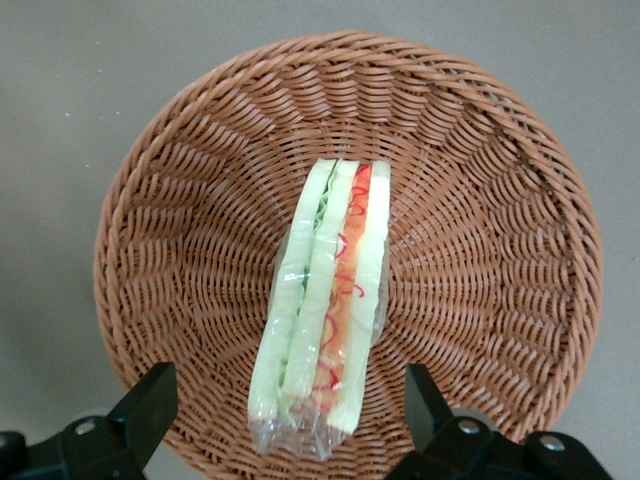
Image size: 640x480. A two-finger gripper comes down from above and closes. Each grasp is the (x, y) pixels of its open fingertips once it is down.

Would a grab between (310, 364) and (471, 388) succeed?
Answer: No

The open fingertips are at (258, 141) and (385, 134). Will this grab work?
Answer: No

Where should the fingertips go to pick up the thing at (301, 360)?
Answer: [[227, 317], [415, 344]]

